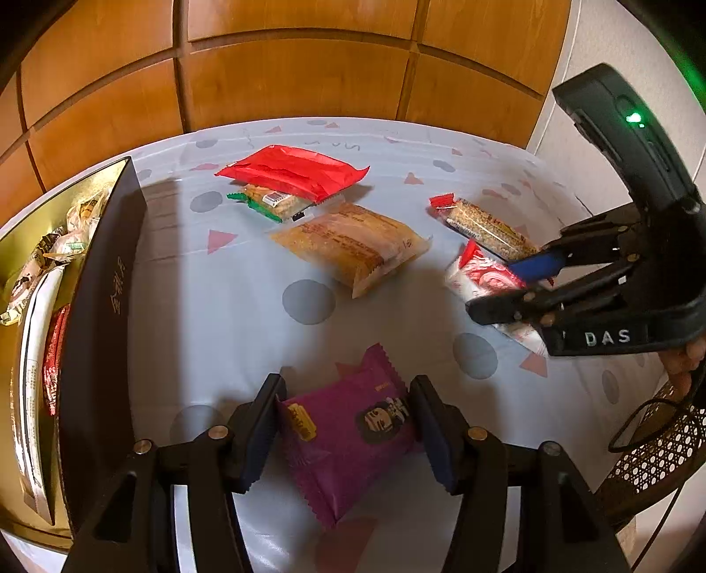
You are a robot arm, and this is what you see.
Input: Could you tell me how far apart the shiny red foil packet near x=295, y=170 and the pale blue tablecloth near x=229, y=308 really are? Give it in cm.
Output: approx. 11.8 centimetres
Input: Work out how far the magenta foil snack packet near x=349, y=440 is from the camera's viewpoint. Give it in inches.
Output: approx. 3.4 inches
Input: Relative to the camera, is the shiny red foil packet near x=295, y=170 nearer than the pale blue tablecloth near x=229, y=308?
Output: no
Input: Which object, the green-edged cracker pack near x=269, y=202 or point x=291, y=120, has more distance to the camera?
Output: point x=291, y=120
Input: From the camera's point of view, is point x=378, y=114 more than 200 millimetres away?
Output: yes
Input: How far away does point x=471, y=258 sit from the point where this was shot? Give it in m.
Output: approx. 0.173 metres
